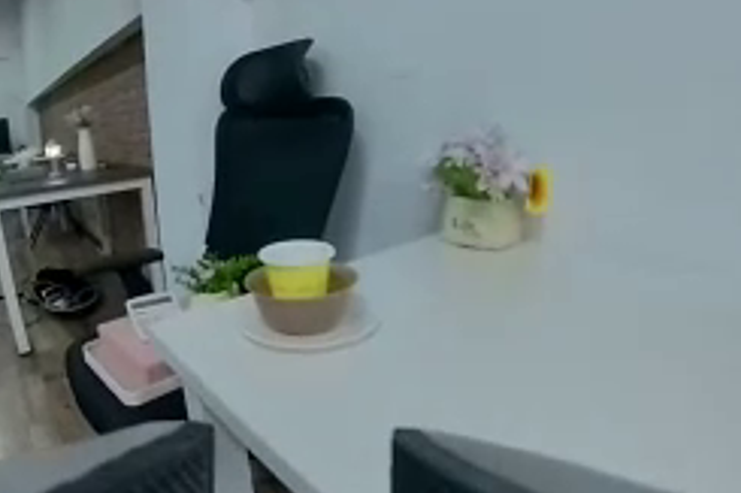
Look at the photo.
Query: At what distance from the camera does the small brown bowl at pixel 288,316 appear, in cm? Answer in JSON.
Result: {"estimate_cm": 42.9}
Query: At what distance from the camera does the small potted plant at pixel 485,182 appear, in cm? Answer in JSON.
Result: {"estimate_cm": 63.5}
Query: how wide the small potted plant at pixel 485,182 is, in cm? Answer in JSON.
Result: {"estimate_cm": 17.1}
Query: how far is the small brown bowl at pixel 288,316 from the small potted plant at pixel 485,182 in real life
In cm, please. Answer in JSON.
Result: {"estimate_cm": 37.1}
